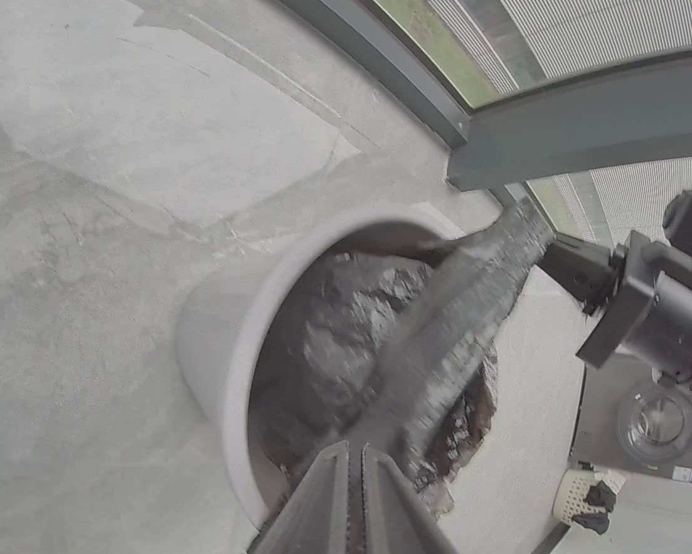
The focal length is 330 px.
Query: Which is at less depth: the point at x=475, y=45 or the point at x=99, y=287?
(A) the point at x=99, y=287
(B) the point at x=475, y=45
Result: A
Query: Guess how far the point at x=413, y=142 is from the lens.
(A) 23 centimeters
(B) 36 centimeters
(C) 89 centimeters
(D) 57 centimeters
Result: D
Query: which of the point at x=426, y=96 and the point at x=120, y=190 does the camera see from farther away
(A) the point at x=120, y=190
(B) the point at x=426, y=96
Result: B
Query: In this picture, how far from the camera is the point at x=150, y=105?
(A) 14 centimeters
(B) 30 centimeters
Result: B
